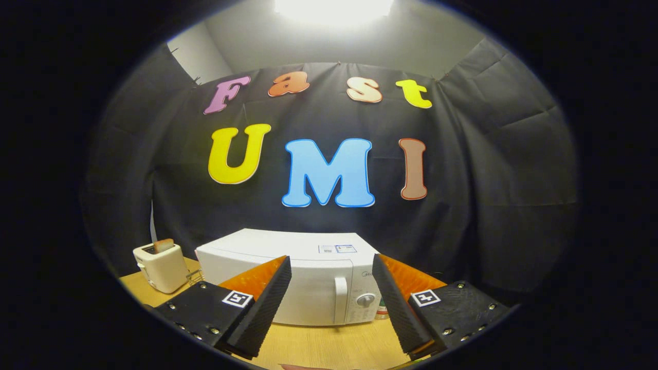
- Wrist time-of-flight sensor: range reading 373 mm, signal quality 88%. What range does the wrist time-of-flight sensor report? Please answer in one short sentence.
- The sensor reports a range of 373 mm.
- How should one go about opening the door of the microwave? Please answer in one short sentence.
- One should grasp the vertical handle on the front and pull it gently outward.
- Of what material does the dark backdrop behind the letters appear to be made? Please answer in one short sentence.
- The backdrop appears to be made of fabric.
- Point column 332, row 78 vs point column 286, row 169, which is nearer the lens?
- Point column 286, row 169
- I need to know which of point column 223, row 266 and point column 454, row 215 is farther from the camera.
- Point column 454, row 215
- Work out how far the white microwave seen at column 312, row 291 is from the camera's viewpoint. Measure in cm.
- 27.3 centimeters
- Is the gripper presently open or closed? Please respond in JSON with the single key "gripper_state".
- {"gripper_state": "open"}
